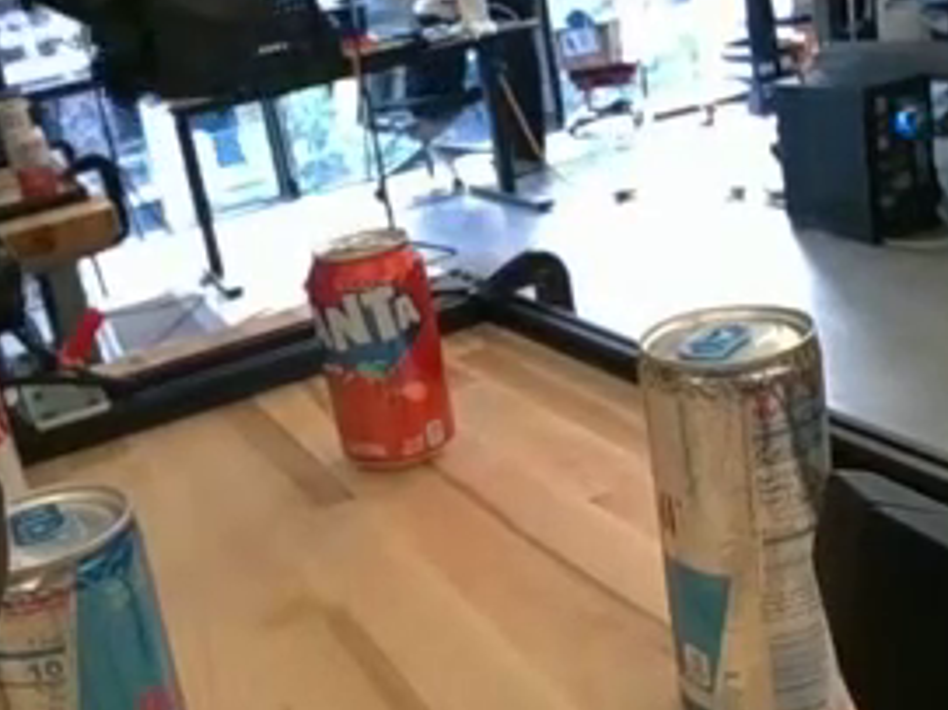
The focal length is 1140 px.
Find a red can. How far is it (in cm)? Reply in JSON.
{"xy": [372, 302], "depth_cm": 59.8}
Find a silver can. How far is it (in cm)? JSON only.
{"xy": [729, 361], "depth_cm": 32.6}
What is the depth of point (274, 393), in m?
0.790
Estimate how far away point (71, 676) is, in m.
0.291
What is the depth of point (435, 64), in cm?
417.5
